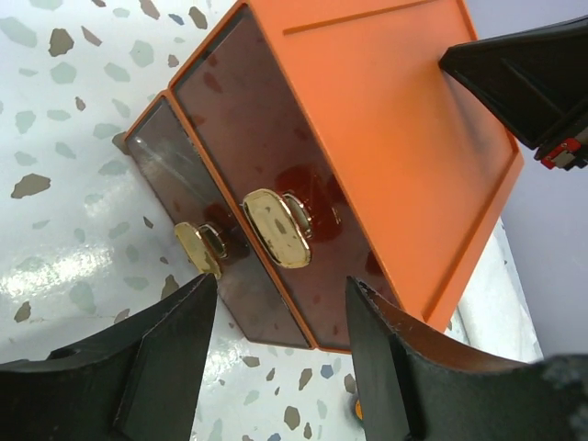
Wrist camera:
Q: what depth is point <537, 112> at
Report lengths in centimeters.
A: 20.6 centimetres
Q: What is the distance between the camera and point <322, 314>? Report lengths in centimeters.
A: 18.8 centimetres
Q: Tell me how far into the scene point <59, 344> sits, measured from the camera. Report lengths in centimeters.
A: 19.0 centimetres
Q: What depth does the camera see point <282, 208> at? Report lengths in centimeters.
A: 14.5 centimetres
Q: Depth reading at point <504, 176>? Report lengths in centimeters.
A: 26.5 centimetres
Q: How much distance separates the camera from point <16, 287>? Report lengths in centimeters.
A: 18.2 centimetres
